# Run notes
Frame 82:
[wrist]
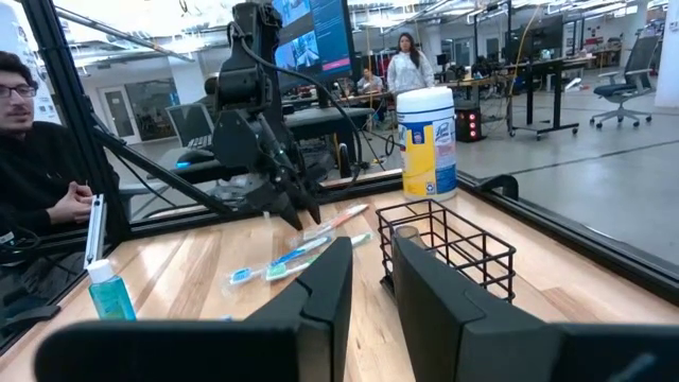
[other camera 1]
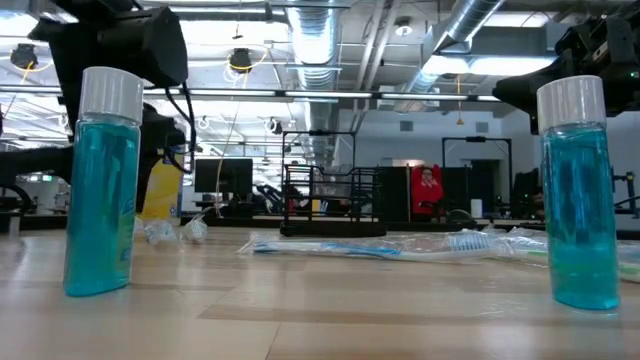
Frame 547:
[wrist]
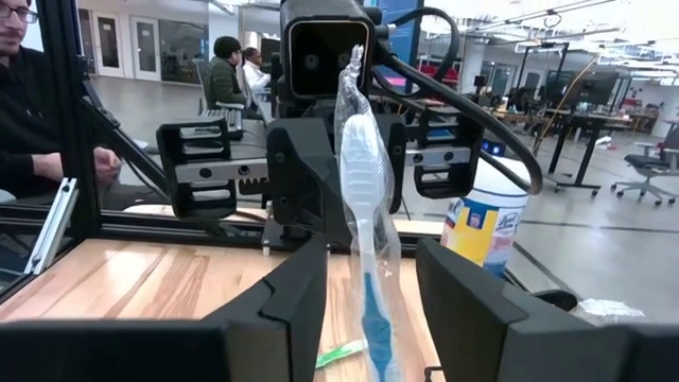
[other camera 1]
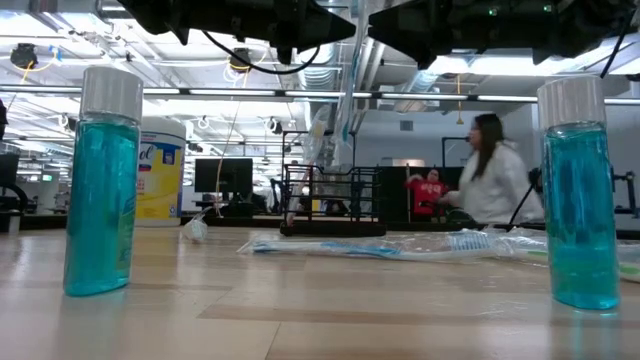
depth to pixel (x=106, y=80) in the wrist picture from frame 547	4834 millimetres.
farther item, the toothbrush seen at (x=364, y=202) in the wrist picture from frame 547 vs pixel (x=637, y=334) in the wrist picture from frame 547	The toothbrush seen at (x=364, y=202) in the wrist picture from frame 547.
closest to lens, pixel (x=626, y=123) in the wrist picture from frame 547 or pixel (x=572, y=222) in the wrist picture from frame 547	Pixel (x=572, y=222) in the wrist picture from frame 547.
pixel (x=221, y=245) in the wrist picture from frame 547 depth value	614 millimetres.
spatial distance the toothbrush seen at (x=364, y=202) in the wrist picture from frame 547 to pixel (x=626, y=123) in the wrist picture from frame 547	6171 millimetres.
